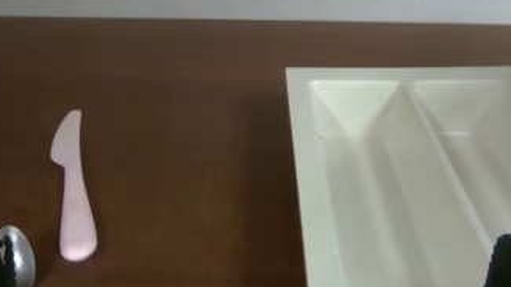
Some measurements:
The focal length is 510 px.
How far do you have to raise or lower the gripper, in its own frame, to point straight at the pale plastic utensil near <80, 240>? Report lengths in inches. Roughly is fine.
down 6
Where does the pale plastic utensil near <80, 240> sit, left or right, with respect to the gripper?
left
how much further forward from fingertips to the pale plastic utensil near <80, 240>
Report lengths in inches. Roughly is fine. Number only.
6
